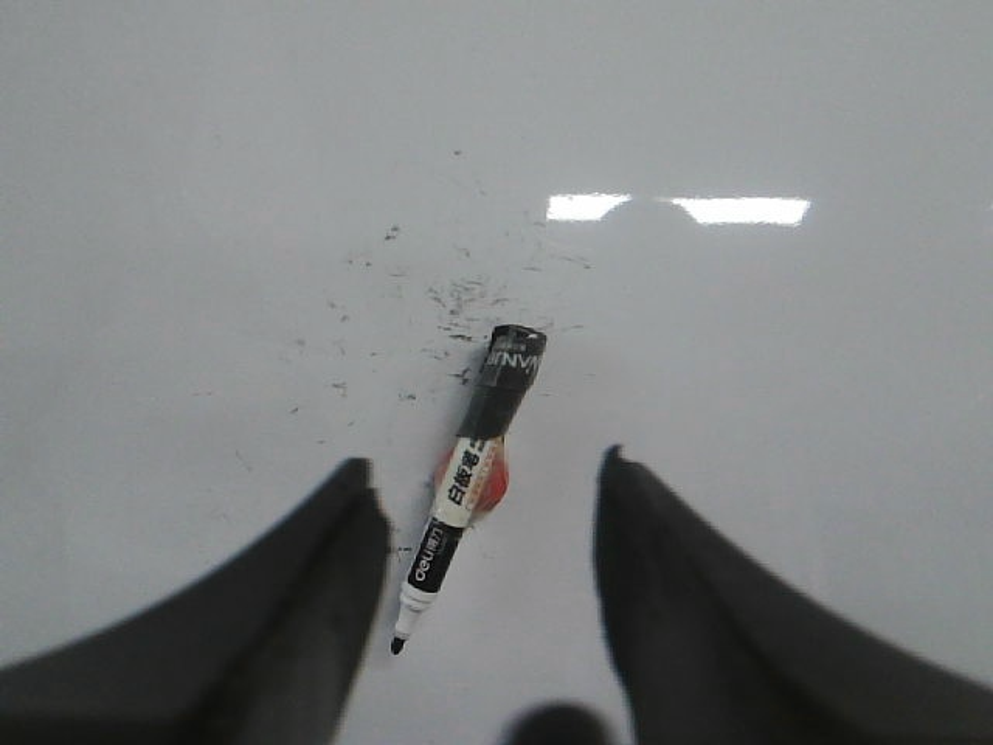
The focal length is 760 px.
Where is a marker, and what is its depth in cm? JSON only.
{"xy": [508, 371], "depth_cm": 28.6}
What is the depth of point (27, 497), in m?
0.320
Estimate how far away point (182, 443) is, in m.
0.317
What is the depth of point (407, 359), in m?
0.313
